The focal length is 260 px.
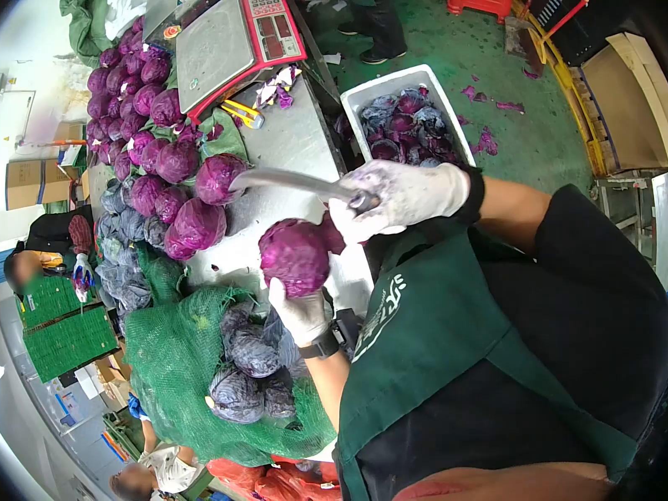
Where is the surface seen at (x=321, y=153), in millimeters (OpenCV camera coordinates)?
(-25, -194, 487)

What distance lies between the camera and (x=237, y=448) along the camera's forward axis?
632mm

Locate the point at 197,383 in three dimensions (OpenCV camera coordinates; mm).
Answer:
(-328, 327, 502)

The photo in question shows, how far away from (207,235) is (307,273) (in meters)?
0.29

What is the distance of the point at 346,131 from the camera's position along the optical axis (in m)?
1.02

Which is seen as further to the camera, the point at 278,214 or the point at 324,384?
the point at 278,214

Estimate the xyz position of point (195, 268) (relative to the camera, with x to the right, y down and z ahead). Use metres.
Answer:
(-0.403, 0.055, 0.669)

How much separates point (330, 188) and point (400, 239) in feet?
1.11

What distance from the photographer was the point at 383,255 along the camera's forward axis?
0.53m

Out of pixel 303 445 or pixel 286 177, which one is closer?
pixel 286 177

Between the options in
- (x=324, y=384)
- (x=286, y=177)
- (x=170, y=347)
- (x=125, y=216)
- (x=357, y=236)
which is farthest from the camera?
(x=125, y=216)

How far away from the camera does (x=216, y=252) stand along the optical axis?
626mm

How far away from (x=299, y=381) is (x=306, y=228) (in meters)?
0.38

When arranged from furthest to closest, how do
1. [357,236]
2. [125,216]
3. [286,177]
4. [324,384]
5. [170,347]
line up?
[125,216], [170,347], [324,384], [357,236], [286,177]

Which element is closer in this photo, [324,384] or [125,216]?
[324,384]

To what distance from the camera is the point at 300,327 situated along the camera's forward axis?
0.37 m

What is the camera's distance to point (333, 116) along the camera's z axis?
40.19 inches

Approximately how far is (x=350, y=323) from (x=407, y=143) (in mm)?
812

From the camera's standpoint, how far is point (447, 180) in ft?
0.75

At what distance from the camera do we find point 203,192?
0.45 meters

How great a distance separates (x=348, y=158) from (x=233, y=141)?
2.038ft

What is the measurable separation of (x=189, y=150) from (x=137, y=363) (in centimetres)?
58.3

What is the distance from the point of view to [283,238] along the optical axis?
334 mm
